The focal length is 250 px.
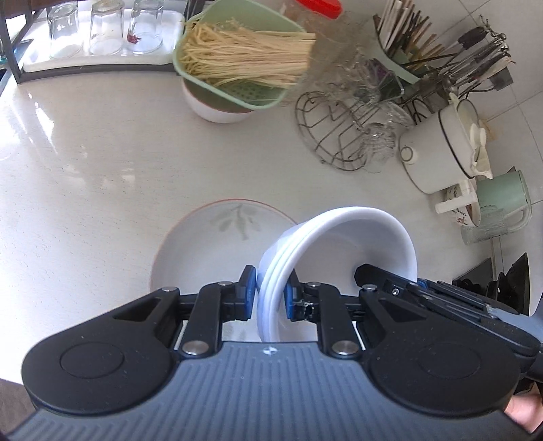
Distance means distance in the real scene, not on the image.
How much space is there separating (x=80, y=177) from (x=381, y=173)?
50.3 cm

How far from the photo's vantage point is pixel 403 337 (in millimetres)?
59

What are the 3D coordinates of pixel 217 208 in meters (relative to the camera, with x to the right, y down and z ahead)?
(-0.055, -0.006, 0.258)

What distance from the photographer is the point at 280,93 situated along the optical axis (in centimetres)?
25.8

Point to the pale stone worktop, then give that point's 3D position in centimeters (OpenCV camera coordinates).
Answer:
[102,152], at (-20.3, -7.3, 25.1)

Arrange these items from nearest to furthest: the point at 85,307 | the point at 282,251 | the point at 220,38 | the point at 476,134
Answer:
the point at 282,251, the point at 85,307, the point at 220,38, the point at 476,134

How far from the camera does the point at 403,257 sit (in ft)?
0.54

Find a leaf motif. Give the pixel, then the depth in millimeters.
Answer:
(242,220), 281 millimeters

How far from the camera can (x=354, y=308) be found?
92 millimetres

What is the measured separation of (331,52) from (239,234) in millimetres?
311

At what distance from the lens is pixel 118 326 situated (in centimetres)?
6.1

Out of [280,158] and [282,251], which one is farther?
[280,158]

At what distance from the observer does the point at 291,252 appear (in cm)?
12.3

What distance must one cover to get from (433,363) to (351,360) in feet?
0.07

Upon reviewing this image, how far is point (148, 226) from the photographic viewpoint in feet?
0.85

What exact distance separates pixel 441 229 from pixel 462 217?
72 millimetres

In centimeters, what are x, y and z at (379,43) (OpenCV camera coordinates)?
(20.3, -31.7, 36.4)

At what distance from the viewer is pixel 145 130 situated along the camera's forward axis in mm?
283
